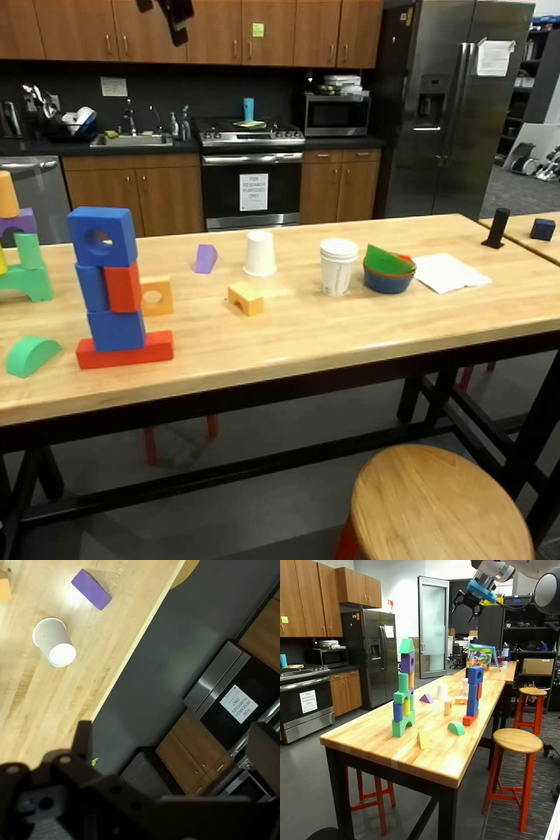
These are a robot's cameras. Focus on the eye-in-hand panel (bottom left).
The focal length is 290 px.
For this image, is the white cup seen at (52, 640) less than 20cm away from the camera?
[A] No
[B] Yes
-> A
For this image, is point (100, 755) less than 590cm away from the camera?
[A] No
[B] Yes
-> B
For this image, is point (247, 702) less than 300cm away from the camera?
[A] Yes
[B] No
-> A
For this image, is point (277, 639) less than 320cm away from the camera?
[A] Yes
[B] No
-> A
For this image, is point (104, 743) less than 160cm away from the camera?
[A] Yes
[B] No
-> B
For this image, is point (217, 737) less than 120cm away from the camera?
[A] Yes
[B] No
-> B
